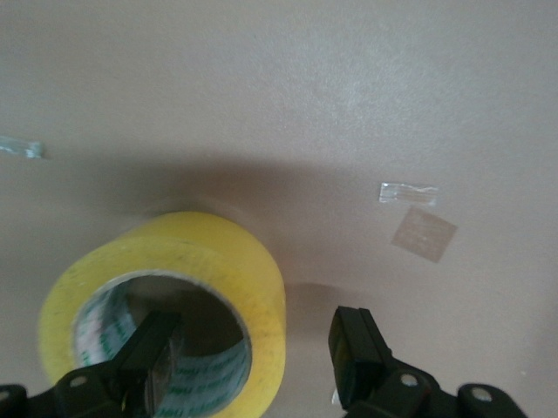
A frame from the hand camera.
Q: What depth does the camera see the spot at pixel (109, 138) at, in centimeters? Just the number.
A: 17.4
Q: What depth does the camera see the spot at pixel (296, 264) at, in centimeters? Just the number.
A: 18.8
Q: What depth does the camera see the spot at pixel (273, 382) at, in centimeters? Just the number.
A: 15.0
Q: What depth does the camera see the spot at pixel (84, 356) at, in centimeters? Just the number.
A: 15.1
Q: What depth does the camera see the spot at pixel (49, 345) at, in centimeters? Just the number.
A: 14.4
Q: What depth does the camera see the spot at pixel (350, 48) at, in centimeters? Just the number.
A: 16.4
